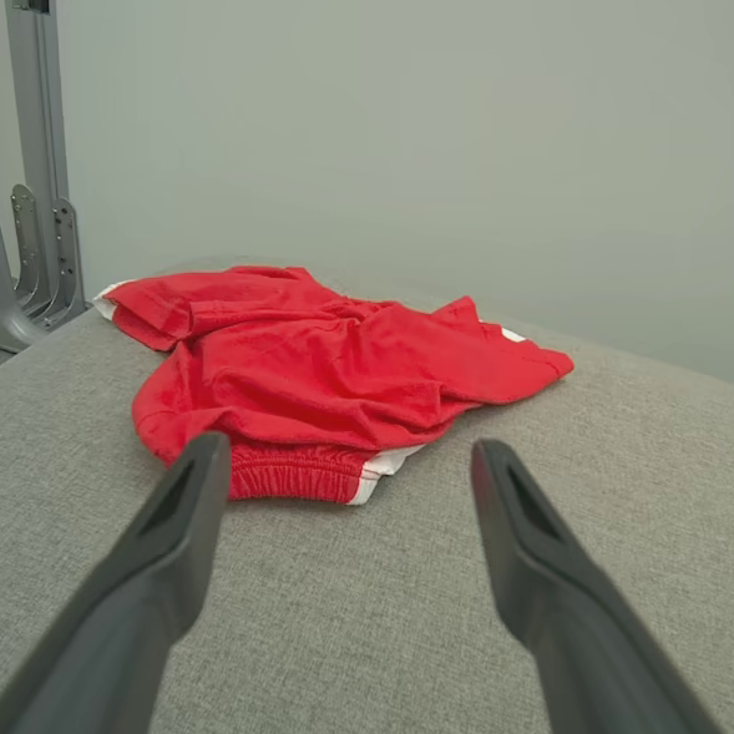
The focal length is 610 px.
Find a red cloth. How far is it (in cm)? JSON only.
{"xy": [334, 378], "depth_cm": 30.0}
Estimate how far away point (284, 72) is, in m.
0.630
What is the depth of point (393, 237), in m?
0.710
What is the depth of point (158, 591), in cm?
8.0
